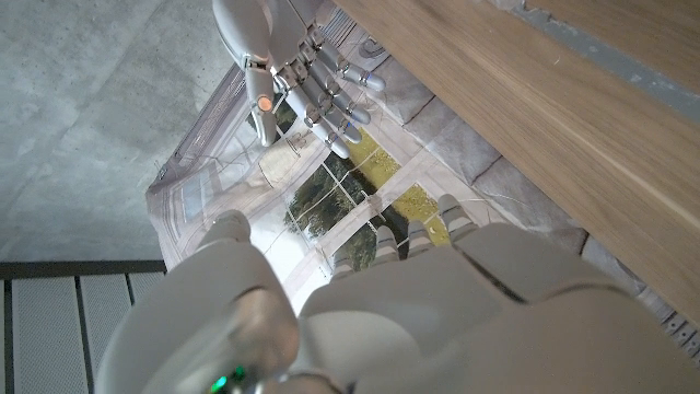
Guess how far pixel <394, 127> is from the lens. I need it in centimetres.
55 cm

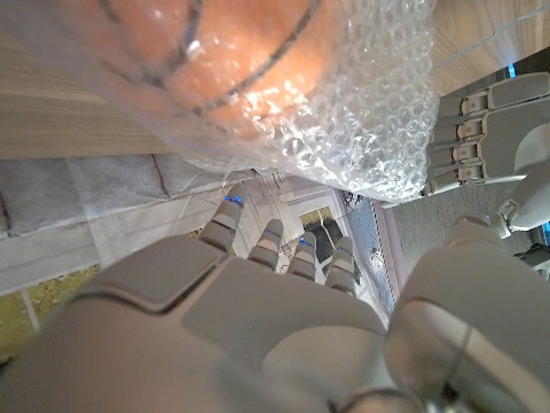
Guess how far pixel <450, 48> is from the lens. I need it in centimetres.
35 cm

